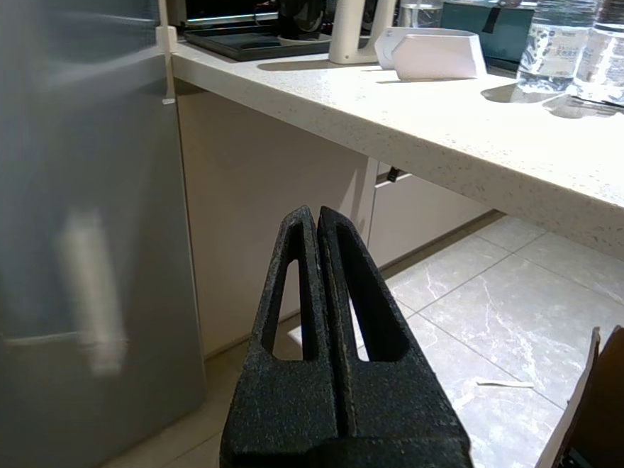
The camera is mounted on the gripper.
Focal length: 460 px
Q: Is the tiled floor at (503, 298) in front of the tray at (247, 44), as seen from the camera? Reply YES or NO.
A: NO
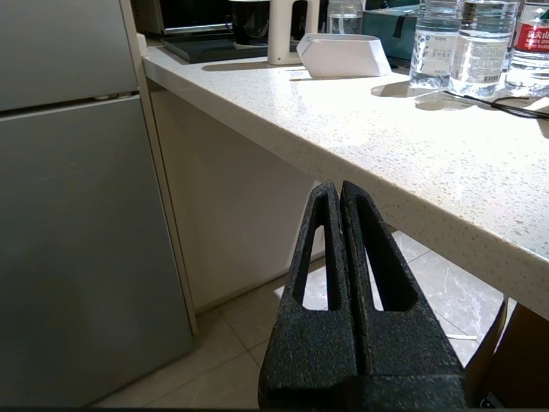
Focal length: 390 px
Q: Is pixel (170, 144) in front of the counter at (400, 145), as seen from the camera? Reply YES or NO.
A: NO
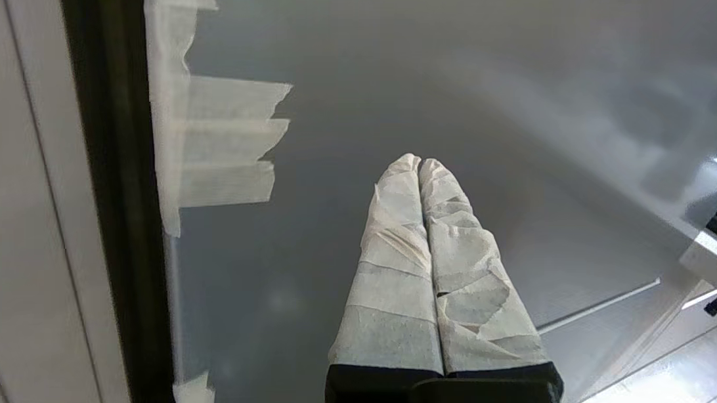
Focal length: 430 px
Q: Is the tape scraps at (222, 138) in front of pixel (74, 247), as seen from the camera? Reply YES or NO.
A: YES
